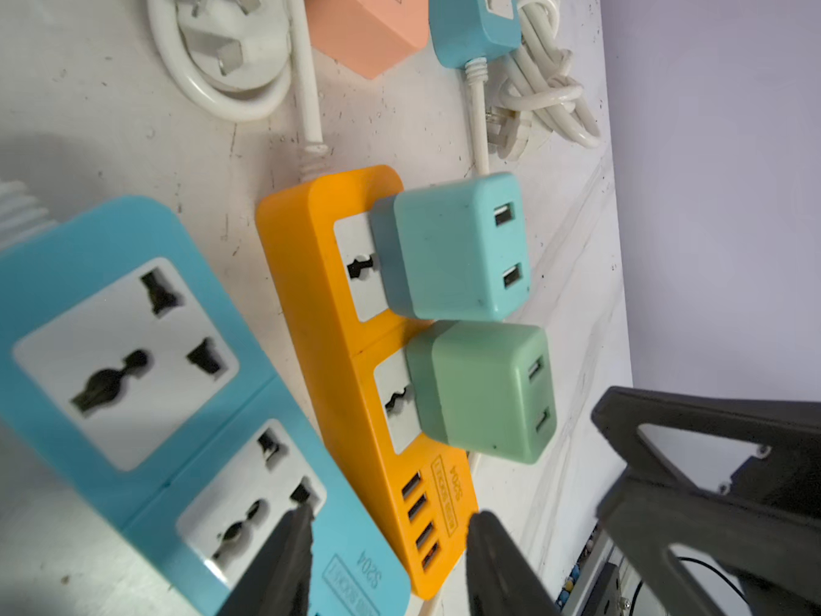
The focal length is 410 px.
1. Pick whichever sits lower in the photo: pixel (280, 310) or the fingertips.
In the photo, the fingertips appear lower than pixel (280, 310).
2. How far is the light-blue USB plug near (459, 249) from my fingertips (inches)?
approx 2.9in
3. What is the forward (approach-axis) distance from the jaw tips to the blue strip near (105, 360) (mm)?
The blue strip near (105, 360): 12mm.
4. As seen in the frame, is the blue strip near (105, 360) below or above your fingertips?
In the frame, the blue strip near (105, 360) is above the fingertips.
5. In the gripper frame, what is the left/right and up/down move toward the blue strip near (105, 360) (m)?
Shift 0.063m to the left and 0.037m up.
